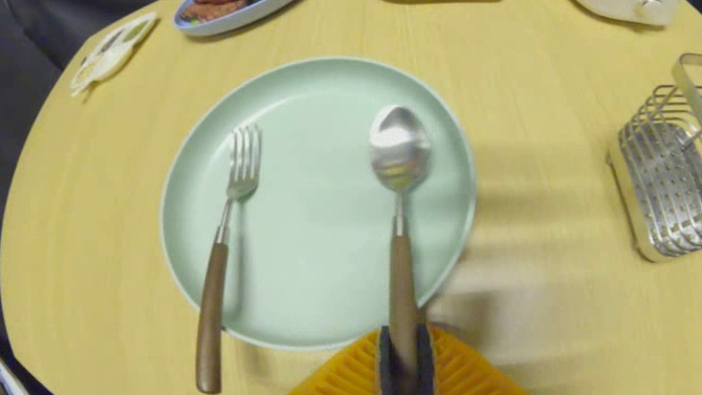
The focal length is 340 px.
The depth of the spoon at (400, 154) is 19 cm.
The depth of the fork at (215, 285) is 17 cm.
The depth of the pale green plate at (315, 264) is 19 cm.
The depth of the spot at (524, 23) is 25 cm.
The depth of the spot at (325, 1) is 32 cm.
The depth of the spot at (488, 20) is 26 cm.
